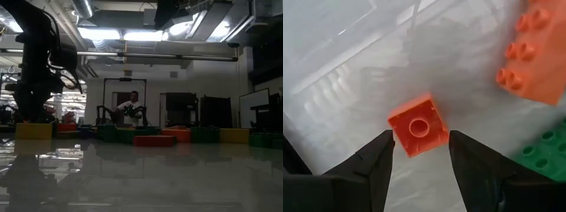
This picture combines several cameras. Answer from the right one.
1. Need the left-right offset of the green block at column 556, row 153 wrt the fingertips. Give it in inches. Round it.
4 inches to the right
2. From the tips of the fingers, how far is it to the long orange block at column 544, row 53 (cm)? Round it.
8 centimetres
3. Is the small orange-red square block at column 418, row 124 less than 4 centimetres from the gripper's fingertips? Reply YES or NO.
YES
